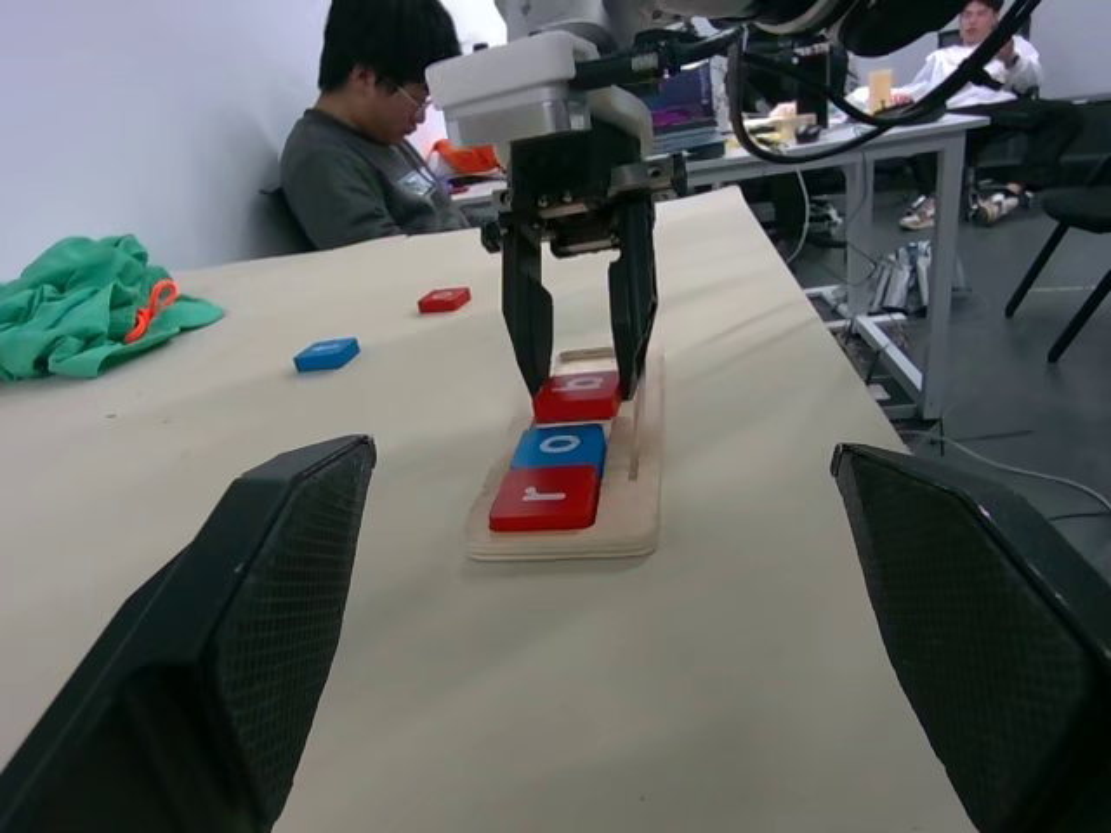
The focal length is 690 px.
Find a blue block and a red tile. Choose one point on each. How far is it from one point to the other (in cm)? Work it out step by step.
Blue block: at (330, 354), depth ≈ 39.3 cm
Red tile: at (539, 498), depth ≈ 20.4 cm
Difference across the image ≈ 13.6 cm
Depth difference = 39.3 − 20.4 = 18.9 cm
Straight-line distance = √(difference across the image² + depth difference²) = √(13.6² + 18.9²) = 23.3 cm
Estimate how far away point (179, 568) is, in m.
0.06
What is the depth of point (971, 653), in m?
0.07
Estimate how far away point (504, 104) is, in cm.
18.9
